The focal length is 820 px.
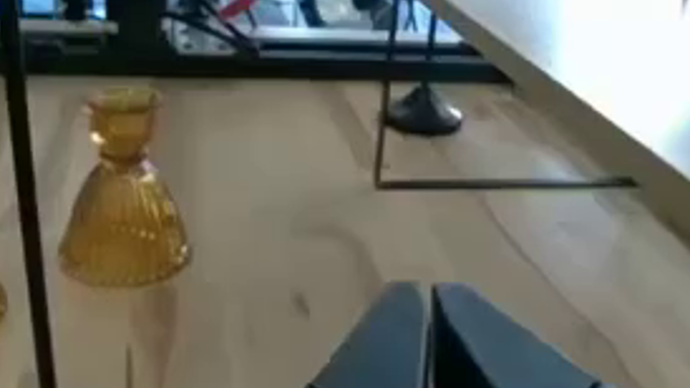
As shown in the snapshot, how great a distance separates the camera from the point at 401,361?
8.0 cm

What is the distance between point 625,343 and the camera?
40.6cm

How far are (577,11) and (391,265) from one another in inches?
6.66

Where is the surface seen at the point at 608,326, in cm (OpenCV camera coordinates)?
(13.6, 6.8, 41.9)

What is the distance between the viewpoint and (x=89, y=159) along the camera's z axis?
21.97 inches

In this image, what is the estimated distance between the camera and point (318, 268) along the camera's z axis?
451mm

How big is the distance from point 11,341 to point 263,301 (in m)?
0.119

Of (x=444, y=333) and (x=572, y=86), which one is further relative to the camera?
(x=572, y=86)

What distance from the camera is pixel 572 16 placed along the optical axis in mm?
402

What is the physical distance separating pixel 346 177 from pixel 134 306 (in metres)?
0.202

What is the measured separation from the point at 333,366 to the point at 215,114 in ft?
1.951

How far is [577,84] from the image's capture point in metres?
0.296

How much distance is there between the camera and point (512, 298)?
0.438 meters

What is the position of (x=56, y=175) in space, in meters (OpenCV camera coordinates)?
(-0.186, -0.012, 0.533)

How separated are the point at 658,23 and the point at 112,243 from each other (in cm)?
29.8

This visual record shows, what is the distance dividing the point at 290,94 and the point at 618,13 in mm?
352

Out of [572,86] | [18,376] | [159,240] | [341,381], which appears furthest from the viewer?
[159,240]

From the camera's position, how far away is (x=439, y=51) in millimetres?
812

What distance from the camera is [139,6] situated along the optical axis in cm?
71.6

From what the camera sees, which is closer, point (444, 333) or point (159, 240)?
point (444, 333)

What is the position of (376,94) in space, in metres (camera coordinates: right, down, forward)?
(0.029, -0.089, 0.732)

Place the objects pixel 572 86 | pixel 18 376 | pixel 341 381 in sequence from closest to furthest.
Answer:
1. pixel 341 381
2. pixel 572 86
3. pixel 18 376

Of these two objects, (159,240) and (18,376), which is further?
(159,240)
